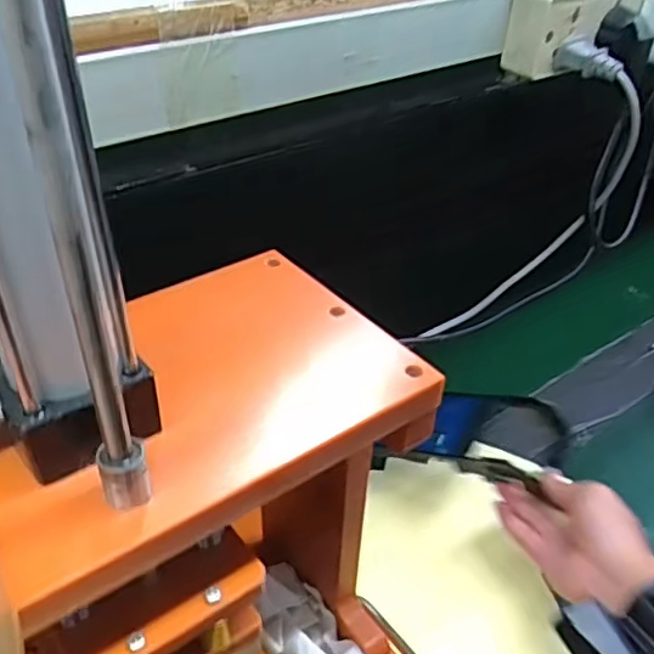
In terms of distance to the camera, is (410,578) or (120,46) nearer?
(120,46)

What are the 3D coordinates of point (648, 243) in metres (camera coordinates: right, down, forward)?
(0.663, -0.170, 1.437)

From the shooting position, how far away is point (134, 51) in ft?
1.057

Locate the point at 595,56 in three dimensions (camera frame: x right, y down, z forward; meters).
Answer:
(0.172, -0.173, 0.454)

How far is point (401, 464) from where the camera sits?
0.698 m

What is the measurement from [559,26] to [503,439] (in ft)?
1.435

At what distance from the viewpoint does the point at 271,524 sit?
18.06 inches

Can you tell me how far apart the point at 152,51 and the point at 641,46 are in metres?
0.335

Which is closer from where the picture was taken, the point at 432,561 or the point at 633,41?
the point at 633,41

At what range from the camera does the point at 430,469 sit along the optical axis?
0.678 metres

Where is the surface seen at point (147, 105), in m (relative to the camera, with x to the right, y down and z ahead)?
(-0.086, -0.105, 0.335)

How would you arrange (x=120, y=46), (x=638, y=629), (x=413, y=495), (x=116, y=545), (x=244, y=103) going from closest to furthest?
(x=116, y=545), (x=120, y=46), (x=244, y=103), (x=638, y=629), (x=413, y=495)

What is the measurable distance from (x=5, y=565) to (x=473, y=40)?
42.0 centimetres

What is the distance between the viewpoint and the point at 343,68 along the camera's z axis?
407 millimetres

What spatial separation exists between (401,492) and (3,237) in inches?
22.51

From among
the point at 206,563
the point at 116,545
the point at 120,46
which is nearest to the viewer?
the point at 116,545

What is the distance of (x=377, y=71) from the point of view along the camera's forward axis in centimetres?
42.7

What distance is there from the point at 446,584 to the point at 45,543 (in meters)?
0.542

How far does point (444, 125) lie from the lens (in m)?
1.732

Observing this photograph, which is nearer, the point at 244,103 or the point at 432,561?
the point at 244,103

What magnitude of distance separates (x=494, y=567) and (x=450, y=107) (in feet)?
4.414

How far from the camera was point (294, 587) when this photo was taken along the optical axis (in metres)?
0.431

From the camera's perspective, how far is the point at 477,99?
178.3 centimetres
